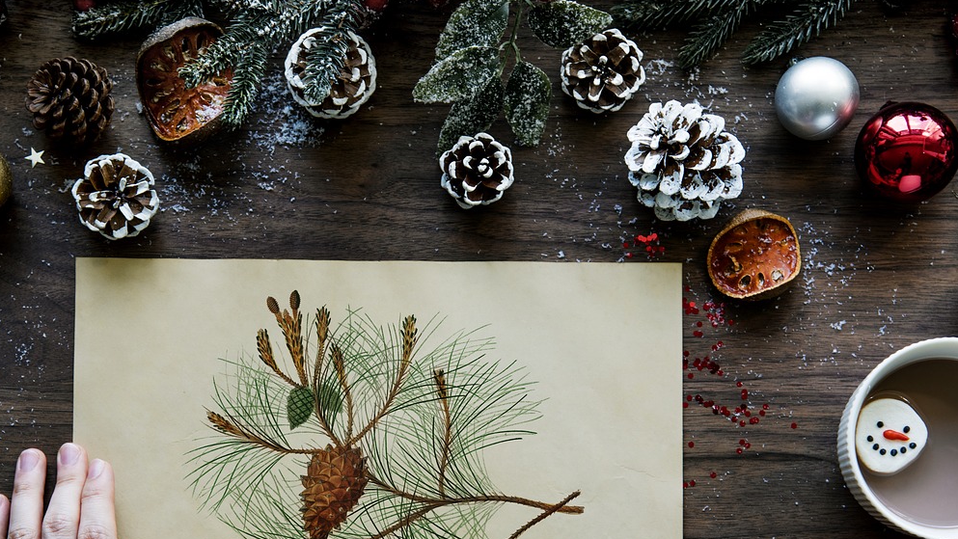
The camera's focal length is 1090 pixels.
The span of the small pine cone at [684, 161] from edge to edge is 54 millimetres.
The camera is separated from the silver ball ornament at [817, 97] by 538 millimetres.
The width across the silver ball ornament at [817, 97] works out to 42 millimetres.
The distance between the camera and the small pine cone at [684, 161] comes out to 540 millimetres.
